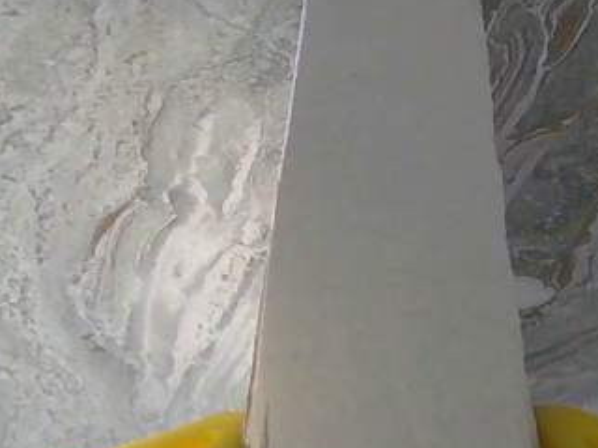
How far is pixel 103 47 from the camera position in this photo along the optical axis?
140mm

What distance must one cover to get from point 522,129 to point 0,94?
0.11 meters

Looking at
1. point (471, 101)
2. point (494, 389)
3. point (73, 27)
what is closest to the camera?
point (494, 389)

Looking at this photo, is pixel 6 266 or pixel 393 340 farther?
pixel 6 266

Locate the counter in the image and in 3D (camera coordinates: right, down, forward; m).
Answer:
(38,40), at (-0.048, -0.034, 0.139)

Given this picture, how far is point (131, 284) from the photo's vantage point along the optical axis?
0.20m

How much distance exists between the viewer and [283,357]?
0.292 ft

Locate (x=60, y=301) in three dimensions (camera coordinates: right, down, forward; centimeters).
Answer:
(-6.5, 2.1, 21.3)

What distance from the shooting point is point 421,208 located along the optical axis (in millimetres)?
98

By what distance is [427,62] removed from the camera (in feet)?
0.37

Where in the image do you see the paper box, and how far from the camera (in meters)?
[391, 264], 0.093 meters

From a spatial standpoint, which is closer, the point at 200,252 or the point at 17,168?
the point at 17,168

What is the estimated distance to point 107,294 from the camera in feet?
0.69

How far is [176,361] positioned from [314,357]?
0.526 feet

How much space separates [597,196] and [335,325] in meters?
0.11

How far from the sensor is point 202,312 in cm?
21.6

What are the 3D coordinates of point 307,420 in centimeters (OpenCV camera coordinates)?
(0.1, 2.2, 8.4)

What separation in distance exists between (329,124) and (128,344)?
14.4 centimetres

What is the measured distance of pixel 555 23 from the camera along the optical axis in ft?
0.43
